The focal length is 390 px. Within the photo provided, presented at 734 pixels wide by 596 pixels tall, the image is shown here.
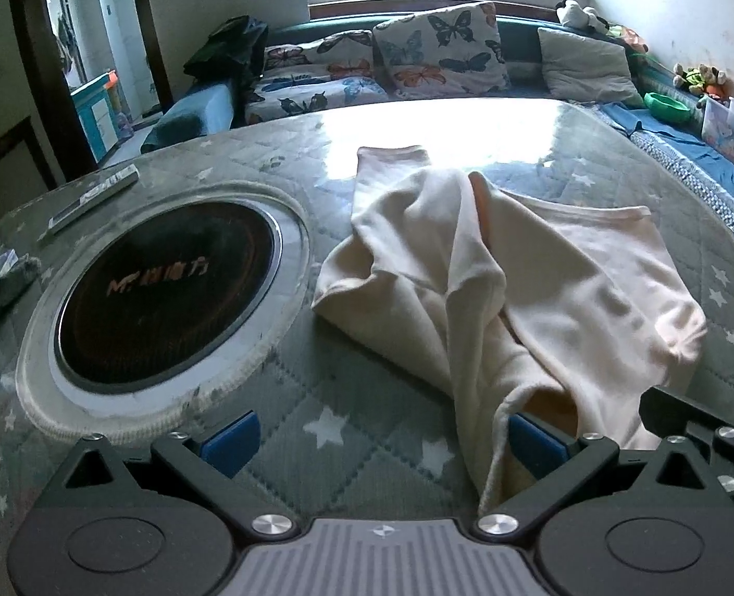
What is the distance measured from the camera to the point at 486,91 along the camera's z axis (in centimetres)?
160.1

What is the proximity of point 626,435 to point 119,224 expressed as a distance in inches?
20.42

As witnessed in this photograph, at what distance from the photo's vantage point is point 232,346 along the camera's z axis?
0.252 m

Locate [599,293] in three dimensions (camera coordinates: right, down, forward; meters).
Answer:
(0.144, -0.005, 0.213)

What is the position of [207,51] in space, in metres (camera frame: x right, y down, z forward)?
(-0.698, -1.074, 1.346)

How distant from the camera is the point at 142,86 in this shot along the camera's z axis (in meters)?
2.890

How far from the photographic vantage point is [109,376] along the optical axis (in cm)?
24.5

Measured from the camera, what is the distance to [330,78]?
4.899 feet

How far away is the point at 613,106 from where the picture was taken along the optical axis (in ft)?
4.854

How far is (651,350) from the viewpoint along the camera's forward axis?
7.00 inches

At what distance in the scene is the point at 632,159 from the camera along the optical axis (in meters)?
0.418

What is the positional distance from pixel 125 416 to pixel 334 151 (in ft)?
1.178

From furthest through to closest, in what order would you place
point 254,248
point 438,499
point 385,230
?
point 254,248, point 385,230, point 438,499

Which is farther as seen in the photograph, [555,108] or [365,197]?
[555,108]

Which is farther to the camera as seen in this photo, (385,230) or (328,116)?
(328,116)

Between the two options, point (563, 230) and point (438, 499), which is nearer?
point (438, 499)

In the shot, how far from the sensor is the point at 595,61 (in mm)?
1549

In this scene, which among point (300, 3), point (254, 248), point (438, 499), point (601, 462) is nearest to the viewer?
point (601, 462)

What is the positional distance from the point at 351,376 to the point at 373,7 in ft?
7.187

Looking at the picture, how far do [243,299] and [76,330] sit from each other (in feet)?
0.573

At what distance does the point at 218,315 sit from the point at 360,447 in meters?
0.152

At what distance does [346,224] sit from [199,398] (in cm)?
18.6

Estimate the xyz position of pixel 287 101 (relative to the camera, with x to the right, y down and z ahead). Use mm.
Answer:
(-323, -786, 1399)
